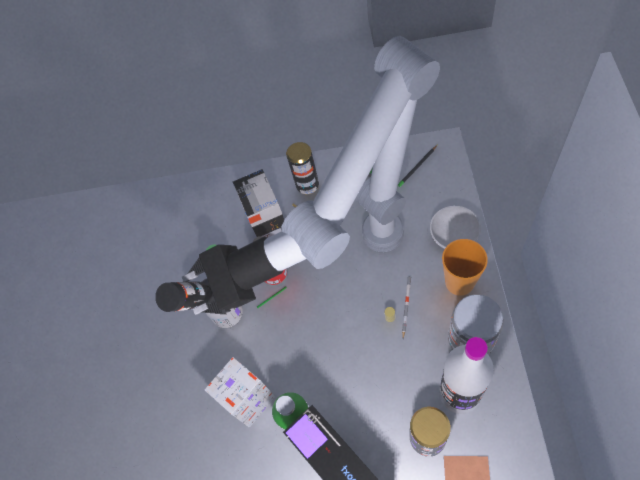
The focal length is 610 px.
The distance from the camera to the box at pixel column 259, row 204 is 117.8cm.
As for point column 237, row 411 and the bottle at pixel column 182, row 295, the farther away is point column 237, row 411.
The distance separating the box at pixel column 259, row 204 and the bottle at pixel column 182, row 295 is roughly 34.6cm.
